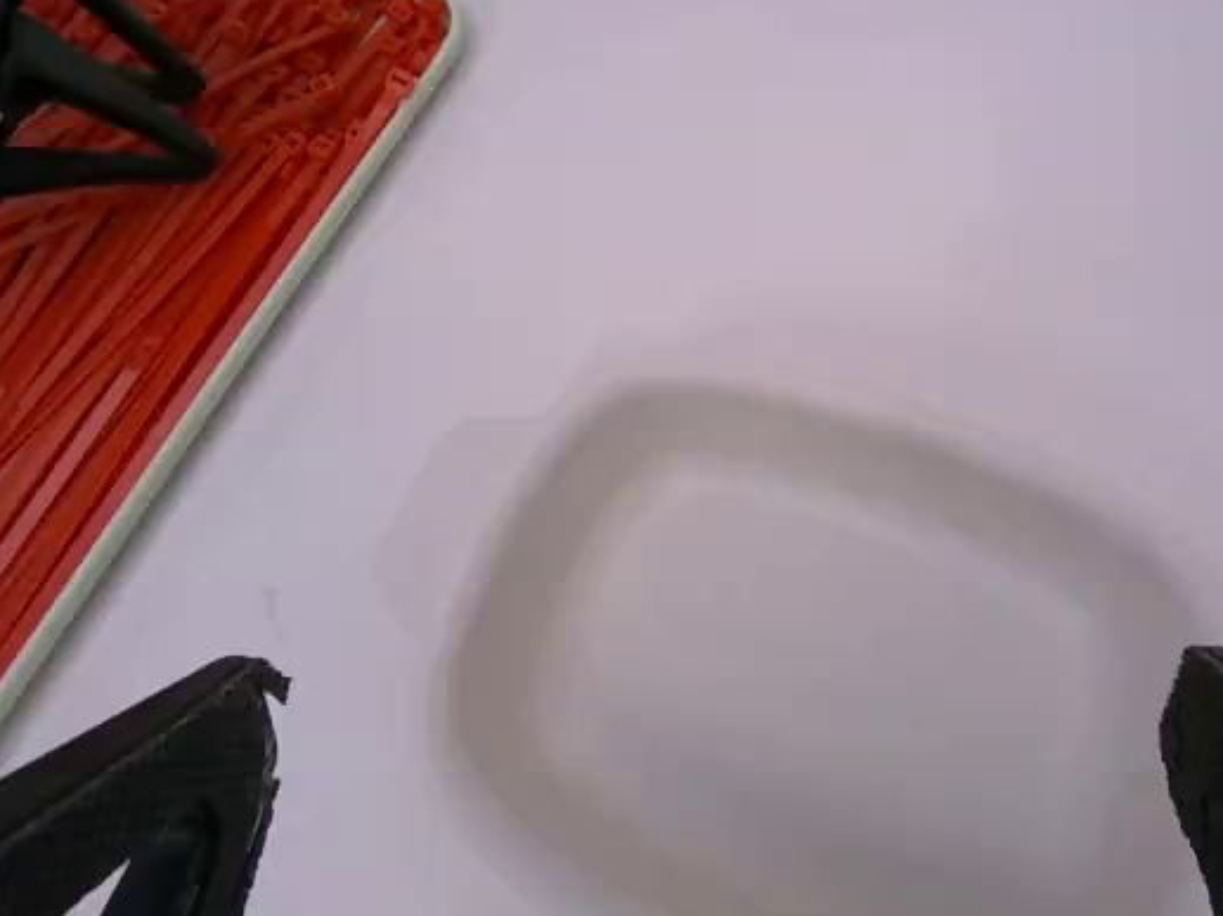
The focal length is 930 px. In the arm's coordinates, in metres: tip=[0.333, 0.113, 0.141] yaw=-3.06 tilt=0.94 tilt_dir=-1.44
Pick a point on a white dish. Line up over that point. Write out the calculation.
White dish: pixel (814, 661)
Spot straight below the gripper: (777, 797)
Offset right in the image ≈ 0.012 m
Offset up in the image ≈ 0.035 m
Image right, in the arm's axes = (cos(yaw), sin(yaw)) = (cos(-3.06), sin(-3.06)) = (-0.997, -0.082)
Image up, in the arm's axes = (-sin(yaw), cos(yaw)) = (0.082, -0.997)
Move = offset right · image right + offset up · image up = 0.012 · (-0.997, -0.082) + 0.035 · (0.082, -0.997) = (-0.009, -0.036) m
New position = tip + move = (0.333, 0.113) + (-0.009, -0.036) = (0.324, 0.077) m
Distance to move = √((-0.009)² + (-0.036)²) = 0.037 m
Lined up before the move (within 0.02 m)? 0.037 ≥ 0.02, so no
